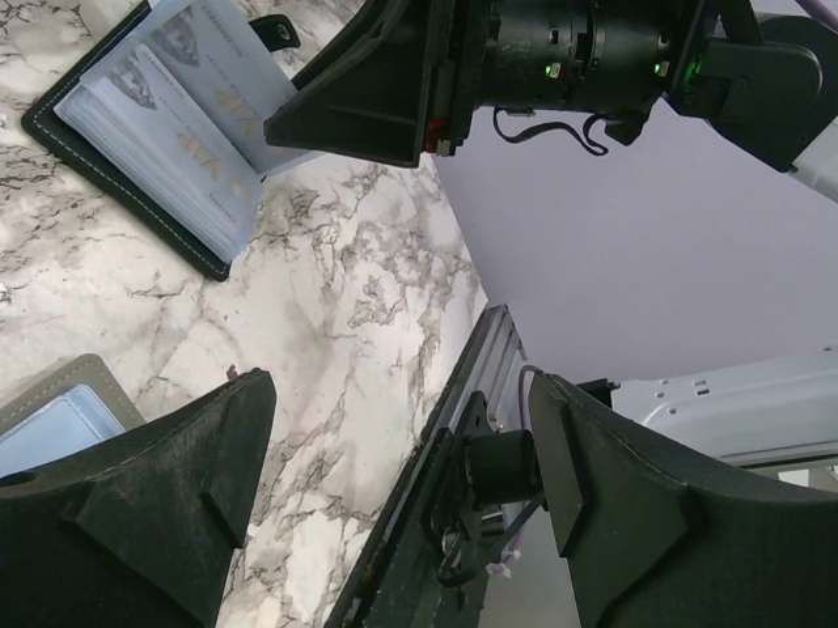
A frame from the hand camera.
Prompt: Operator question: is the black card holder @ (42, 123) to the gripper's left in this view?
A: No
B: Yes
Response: B

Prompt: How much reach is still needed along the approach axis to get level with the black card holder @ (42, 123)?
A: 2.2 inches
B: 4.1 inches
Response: B

